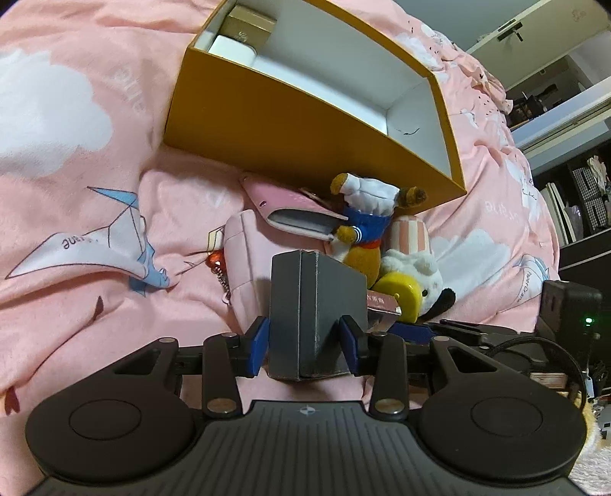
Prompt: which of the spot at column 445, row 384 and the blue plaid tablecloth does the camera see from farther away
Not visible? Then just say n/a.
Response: n/a

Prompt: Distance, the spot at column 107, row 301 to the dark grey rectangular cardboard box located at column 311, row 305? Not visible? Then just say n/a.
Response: About 10.8 cm, straight-line.

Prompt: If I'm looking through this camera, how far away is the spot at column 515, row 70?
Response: 153.4 cm.

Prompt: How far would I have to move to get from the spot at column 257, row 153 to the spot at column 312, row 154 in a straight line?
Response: Roughly 5.0 cm in a straight line.

